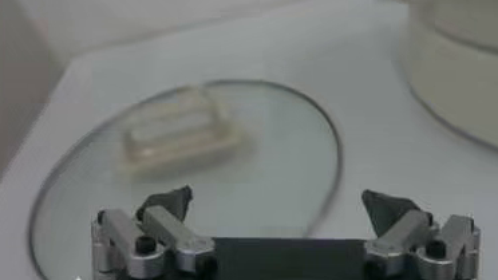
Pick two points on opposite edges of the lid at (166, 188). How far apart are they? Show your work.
Physical size ≈ 28.0 cm
Edge pixels: (29, 239), (333, 127)
Apparent size = √((333 − 29)² + (239 − 127)²) = 324 px
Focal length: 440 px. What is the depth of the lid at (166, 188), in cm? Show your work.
Depth = focal length × physical size / apparent size = 440 × 28.0 / 324 = 38.0 cm
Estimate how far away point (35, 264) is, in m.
0.339
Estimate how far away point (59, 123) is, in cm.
52.5
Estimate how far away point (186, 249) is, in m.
0.147
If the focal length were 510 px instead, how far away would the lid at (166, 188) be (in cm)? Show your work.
Depth = focal length × physical size / apparent size = 510 × 28.0 / 324 = 44.1 cm
